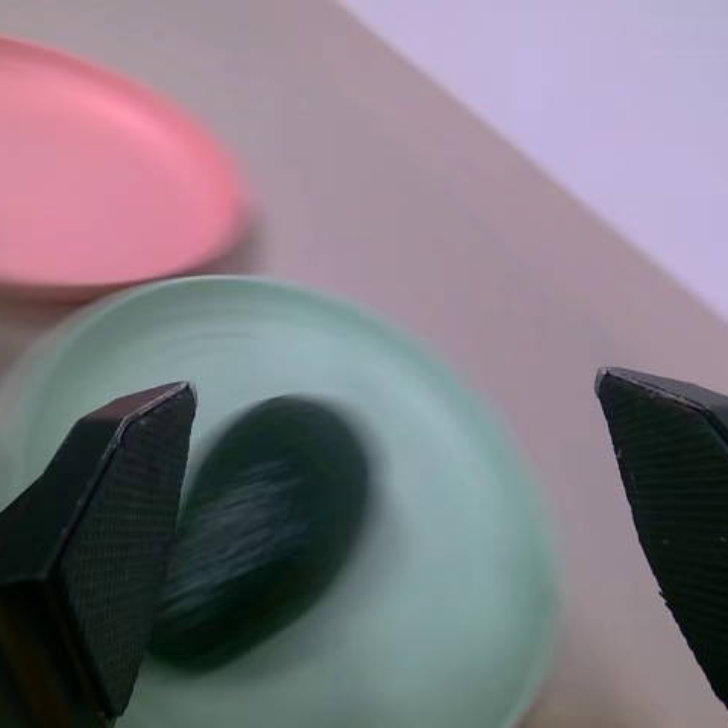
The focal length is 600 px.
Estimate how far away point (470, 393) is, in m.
0.272
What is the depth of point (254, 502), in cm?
16.0
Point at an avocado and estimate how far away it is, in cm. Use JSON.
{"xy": [254, 527], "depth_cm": 15.7}
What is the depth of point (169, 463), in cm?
8.9
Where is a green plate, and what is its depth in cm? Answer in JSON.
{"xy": [469, 533], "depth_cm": 23.1}
